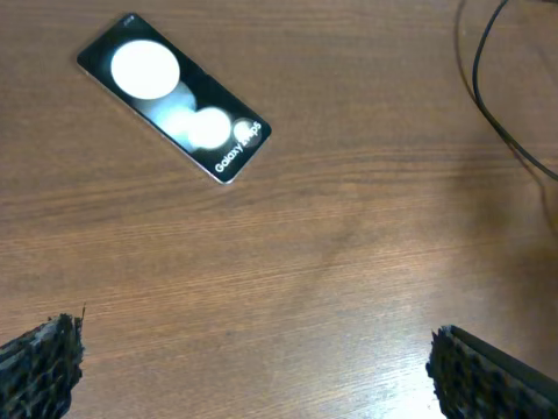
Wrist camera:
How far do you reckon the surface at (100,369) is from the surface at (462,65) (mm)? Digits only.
463

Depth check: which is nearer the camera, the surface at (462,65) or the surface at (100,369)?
surface at (100,369)

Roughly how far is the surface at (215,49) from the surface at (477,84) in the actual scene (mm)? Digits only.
292

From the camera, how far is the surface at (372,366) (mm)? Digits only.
322

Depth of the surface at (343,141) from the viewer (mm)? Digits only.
364

